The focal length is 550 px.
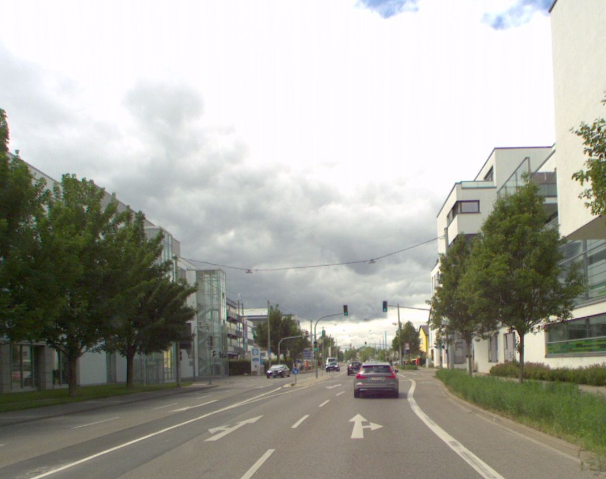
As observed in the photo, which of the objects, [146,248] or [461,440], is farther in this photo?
[146,248]

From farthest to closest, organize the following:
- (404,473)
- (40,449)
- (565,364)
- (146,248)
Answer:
(146,248) → (565,364) → (40,449) → (404,473)

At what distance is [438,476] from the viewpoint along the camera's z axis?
260 inches

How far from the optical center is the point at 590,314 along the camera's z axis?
1076 inches

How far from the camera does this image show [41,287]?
24716 mm

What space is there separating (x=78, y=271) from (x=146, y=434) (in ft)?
51.0

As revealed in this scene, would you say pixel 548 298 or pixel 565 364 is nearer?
pixel 548 298

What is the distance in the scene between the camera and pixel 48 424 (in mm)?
17173

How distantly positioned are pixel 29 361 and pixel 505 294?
1345 inches

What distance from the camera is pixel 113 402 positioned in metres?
26.2

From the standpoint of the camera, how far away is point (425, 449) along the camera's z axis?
872 cm

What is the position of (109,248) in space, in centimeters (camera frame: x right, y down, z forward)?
(-1118, 74, 3410)

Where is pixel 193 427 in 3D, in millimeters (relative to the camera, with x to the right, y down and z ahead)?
(-2620, 4453, 12965)

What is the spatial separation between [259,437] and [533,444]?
5.24m

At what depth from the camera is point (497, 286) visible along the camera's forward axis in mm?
16278

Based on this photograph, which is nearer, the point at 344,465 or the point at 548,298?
the point at 344,465

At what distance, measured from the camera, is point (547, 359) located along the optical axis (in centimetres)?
3329

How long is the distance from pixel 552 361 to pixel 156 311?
2617cm

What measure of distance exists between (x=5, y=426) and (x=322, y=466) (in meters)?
14.0

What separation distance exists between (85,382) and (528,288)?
39.4 metres

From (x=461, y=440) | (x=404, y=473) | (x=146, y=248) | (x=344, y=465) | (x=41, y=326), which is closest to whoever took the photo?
(x=404, y=473)

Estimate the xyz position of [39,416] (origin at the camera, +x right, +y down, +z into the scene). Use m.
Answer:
(-9.28, 6.21, 19.64)

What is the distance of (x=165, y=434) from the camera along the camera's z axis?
1197 cm
